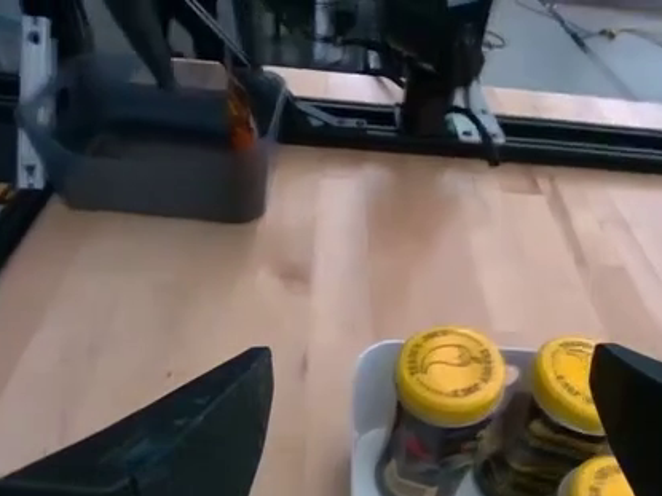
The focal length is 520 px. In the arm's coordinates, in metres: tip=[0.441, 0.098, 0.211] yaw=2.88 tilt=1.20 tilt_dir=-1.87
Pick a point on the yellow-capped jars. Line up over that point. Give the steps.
Yellow-capped jars: pixel (450, 378)
Going straight down, the gripper lands: below the image
Error right in the image: about 0.030 m
Error up in the image: about 0.073 m
Image right, in the arm's axes = (cos(yaw), sin(yaw)) = (cos(2.88), sin(2.88)) = (-0.966, 0.259)
Image up, in the arm's axes = (-sin(yaw), cos(yaw)) = (-0.259, -0.966)
Move = error right * image right + error up * image up = 0.030 * (-0.966, 0.259) + 0.073 * (-0.259, -0.966) = (-0.048, -0.063) m
Goal = tip + move = (0.441, 0.098) + (-0.048, -0.063) = (0.393, 0.035) m
Length of the move = sqrt((-0.048)^2 + (-0.063)^2) = 0.079 m
Lined up before moving (within 0.02 m)? 0.079 >= 0.02, so no
